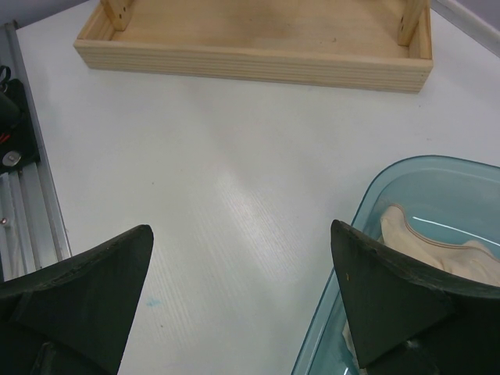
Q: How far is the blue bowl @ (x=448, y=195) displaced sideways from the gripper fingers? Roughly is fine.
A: right: 223 mm
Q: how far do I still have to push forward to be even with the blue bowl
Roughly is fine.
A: 129 mm
